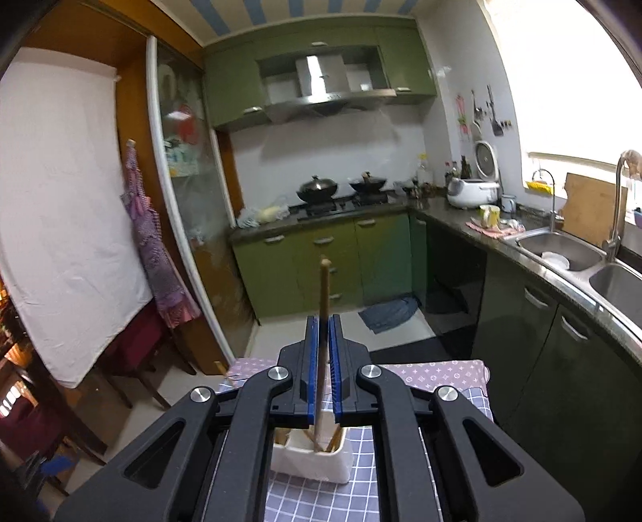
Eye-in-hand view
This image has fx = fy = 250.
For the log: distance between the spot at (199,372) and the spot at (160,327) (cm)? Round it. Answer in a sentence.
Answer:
The spot at (199,372) and the spot at (160,327) sit about 48 cm from each other.
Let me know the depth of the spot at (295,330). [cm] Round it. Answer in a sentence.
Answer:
The spot at (295,330) is at a depth of 188 cm.
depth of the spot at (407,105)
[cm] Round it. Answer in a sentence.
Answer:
The spot at (407,105) has a depth from the camera of 181 cm.
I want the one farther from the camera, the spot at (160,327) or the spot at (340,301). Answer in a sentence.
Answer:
Of the pair the spot at (160,327) and the spot at (340,301), the one farther out is the spot at (340,301).
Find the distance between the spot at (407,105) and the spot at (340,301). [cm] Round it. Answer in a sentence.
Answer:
The distance separating the spot at (407,105) and the spot at (340,301) is roughly 186 cm.
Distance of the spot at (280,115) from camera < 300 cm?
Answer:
yes
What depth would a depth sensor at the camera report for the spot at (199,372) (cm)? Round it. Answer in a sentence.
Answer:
The distance from the camera to the spot at (199,372) is 155 cm.
